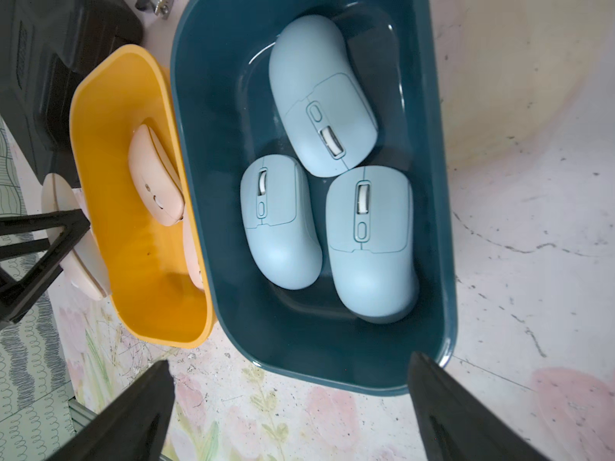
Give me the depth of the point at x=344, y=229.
roughly 7.1 inches

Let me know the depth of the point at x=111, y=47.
roughly 9.7 inches

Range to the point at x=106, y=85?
roughly 8.8 inches

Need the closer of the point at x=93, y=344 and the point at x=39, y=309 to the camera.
the point at x=93, y=344

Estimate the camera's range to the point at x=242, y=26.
roughly 7.0 inches

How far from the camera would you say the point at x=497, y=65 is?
roughly 6.1 inches

